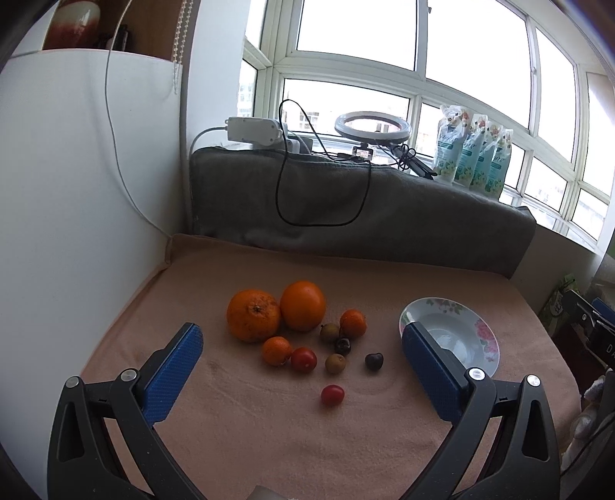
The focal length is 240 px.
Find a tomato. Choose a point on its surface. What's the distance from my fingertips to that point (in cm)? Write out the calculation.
Where the fingertips would meet: at (302, 315), depth ≈ 13.1 cm
Tomato: at (304, 360), depth ≈ 25.4 cm
Ahead = object depth - fingertip depth = 25.4 - 13.1 = 12.3 cm
Right of the fingertips ≈ 0.1 cm
Down from the fingertips ≈ 8.8 cm
Distance = √(ahead² + right² + down²) = √(12.3² + 0.1² + 8.8²) = 15.1 cm
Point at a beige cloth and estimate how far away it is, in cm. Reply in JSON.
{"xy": [244, 424], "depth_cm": 19.1}
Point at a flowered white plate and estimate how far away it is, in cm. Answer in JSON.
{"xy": [456, 327], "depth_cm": 31.9}
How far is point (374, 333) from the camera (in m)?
0.322
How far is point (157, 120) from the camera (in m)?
0.290
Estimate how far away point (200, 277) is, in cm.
38.8
